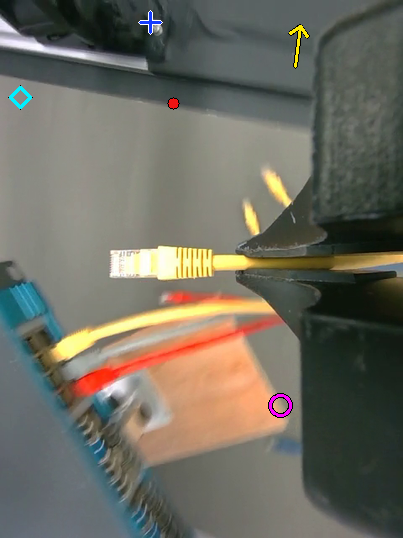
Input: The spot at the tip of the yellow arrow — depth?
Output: The distance between the camera and the spot at the tip of the yellow arrow comes out to 0.378 meters.
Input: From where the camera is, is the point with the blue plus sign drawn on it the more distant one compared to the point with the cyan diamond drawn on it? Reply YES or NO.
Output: NO
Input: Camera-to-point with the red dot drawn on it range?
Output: The range from the camera to the point with the red dot drawn on it is 0.446 meters.
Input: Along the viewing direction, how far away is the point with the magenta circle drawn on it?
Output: The z-distance from the camera to the point with the magenta circle drawn on it is 0.485 meters.
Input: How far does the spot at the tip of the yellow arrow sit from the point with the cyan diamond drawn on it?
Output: Taking depth into account, the point with the cyan diamond drawn on it and the spot at the tip of the yellow arrow are 0.417 meters apart.
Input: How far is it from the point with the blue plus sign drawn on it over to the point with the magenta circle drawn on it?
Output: Taking depth into account, the point with the blue plus sign drawn on it and the point with the magenta circle drawn on it are 0.553 meters apart.
